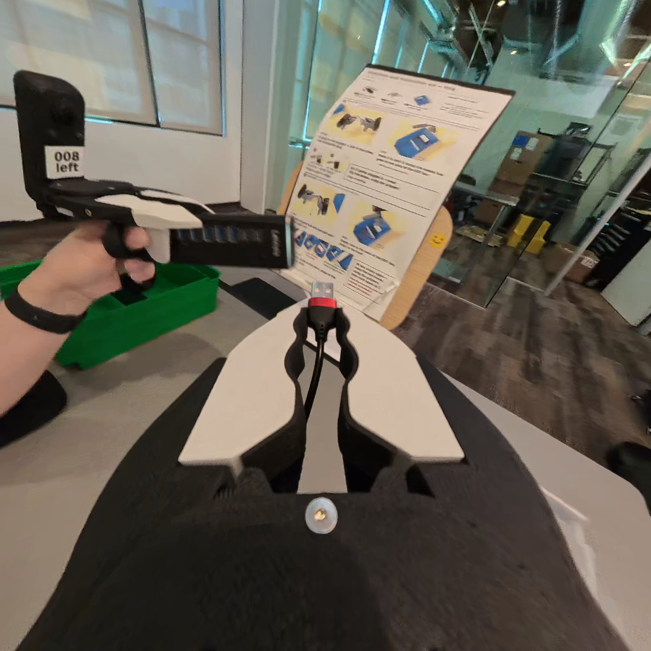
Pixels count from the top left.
Question: Let me check the distance from the surface at (67, 523) to the surface at (181, 6).
A: 363.0cm
B: 622.7cm
C: 1068.3cm
Answer: A

Question: Please report the distance between the lens and the surface at (154, 300).
A: 23.0cm
B: 101.2cm
C: 48.2cm
Answer: C

Question: From this vantage point, how far off is the surface at (213, 442)?
A: 11.1cm
B: 6.7cm
Answer: B

Question: Find which of the surface at (181, 6) and the surface at (67, 523) lies farther from the camera.
A: the surface at (67, 523)
B: the surface at (181, 6)
Answer: B

Question: Distance of the surface at (46, 531) from the lens?
A: 13.6cm
B: 29.5cm
Answer: B

Question: distance from camera to the surface at (480, 280)?
A: 192.9cm
B: 541.4cm
C: 115.2cm
D: 323.2cm
Answer: D

